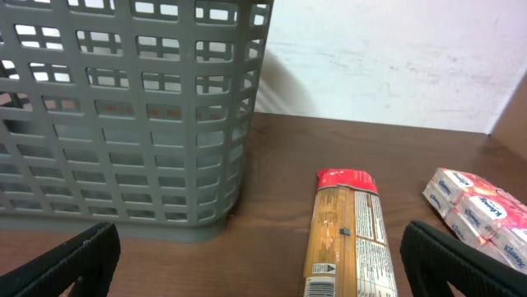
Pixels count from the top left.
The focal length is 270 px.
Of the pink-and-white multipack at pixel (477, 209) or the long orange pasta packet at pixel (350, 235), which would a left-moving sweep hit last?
the long orange pasta packet

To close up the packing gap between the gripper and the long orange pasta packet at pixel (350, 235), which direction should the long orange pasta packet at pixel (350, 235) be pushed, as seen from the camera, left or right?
left

